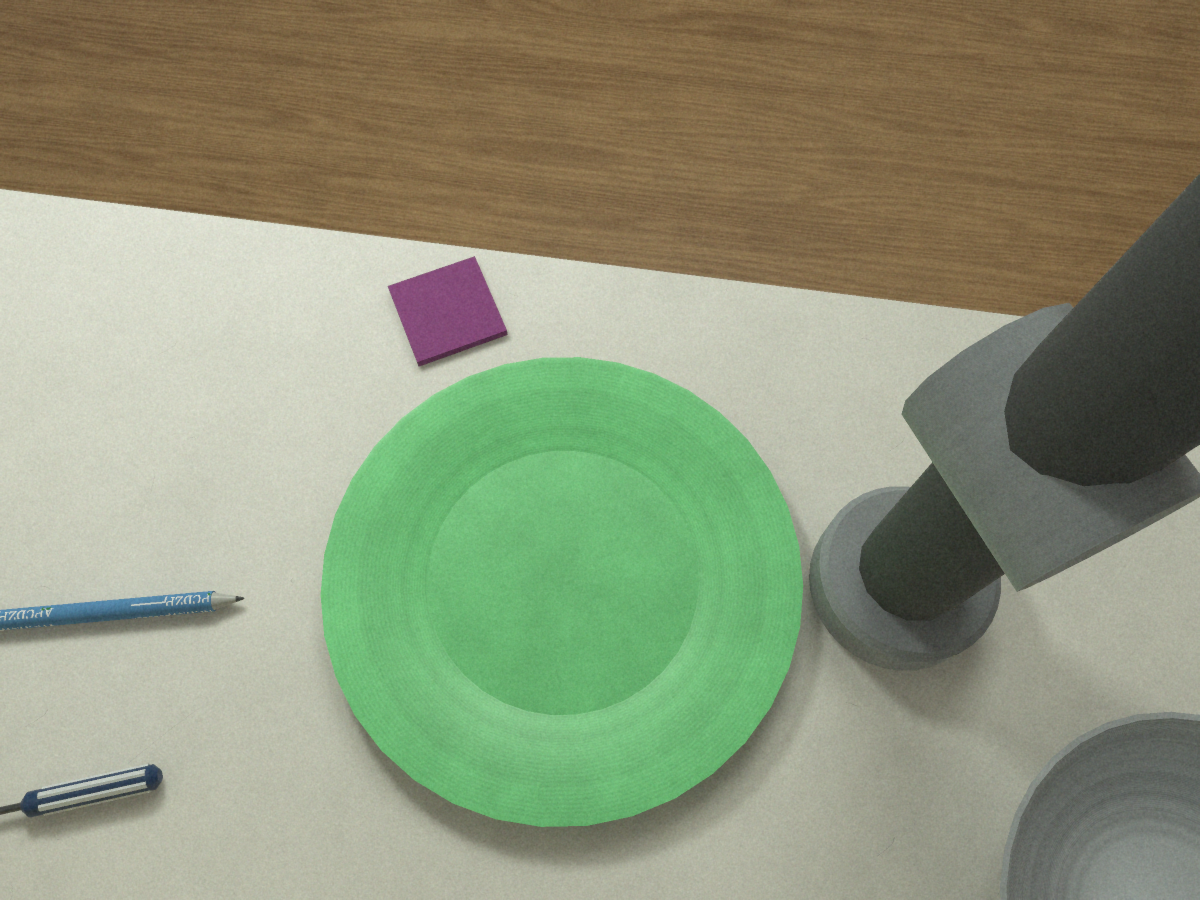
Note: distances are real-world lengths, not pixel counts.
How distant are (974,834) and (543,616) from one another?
249 millimetres

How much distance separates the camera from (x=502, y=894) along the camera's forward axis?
0.48m

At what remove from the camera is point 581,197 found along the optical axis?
56.93 inches

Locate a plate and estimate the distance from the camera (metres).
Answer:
[561, 591], 0.539 metres

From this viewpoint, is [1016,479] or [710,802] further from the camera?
[710,802]

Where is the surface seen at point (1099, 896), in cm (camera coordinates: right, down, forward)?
(24.8, 22.2, 48.2)

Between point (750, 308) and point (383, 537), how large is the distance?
266 millimetres

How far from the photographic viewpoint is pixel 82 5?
5.200 feet

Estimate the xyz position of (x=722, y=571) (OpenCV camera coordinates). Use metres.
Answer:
(0.068, 0.068, 0.540)

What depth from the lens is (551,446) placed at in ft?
1.88

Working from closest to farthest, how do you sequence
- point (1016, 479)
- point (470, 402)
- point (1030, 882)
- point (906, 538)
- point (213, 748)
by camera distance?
point (1016, 479)
point (906, 538)
point (1030, 882)
point (213, 748)
point (470, 402)

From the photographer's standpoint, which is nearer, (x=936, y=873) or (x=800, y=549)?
(x=936, y=873)

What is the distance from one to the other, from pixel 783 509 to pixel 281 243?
36.2cm

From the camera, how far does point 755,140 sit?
4.884ft

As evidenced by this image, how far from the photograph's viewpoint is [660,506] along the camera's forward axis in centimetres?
55.8

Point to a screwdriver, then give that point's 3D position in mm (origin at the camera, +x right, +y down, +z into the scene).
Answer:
[88, 791], at (-257, 172, 489)

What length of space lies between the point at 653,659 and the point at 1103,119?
1.39 m

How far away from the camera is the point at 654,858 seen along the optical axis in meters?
0.49

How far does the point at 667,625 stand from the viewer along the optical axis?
0.53 meters
